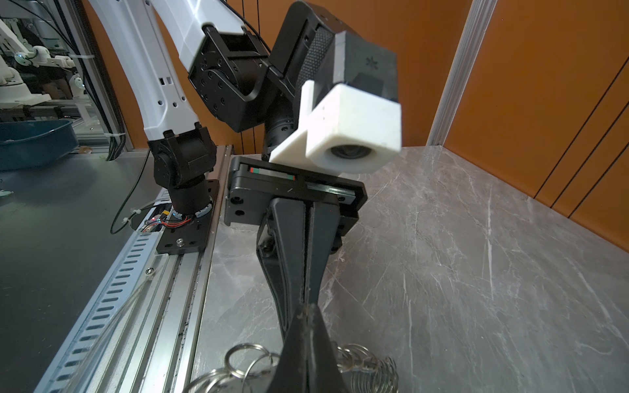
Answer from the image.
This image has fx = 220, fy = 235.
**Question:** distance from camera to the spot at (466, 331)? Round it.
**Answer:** 0.26 metres from the camera.

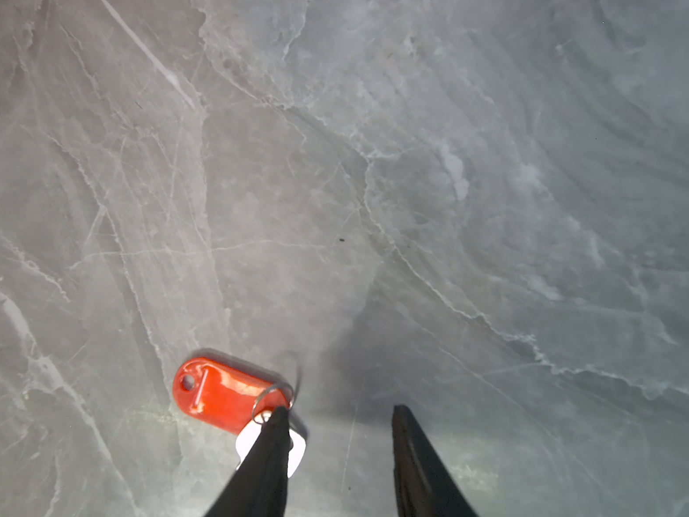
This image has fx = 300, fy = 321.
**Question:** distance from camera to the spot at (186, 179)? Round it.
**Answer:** 0.13 metres from the camera.

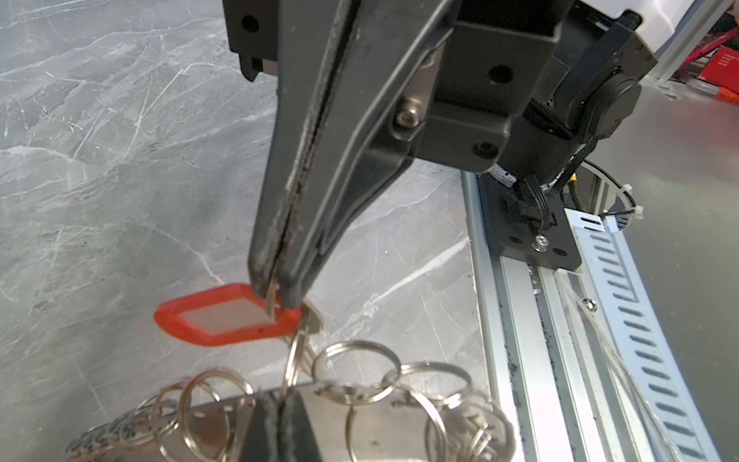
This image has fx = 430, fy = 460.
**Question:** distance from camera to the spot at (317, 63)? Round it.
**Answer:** 0.09 metres from the camera.

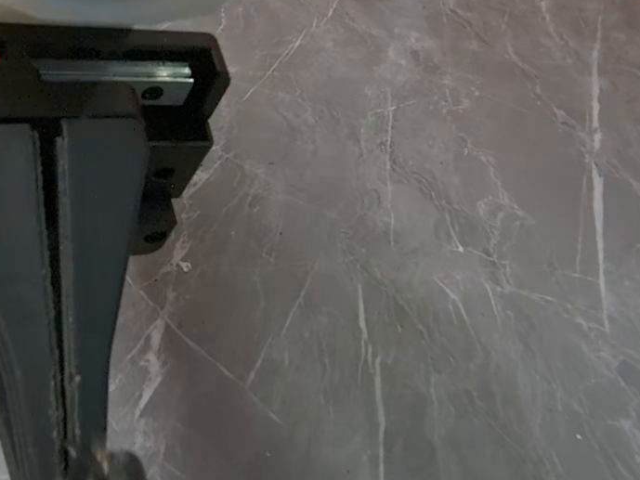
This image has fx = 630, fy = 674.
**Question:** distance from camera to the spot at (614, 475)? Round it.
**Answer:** 0.33 metres from the camera.

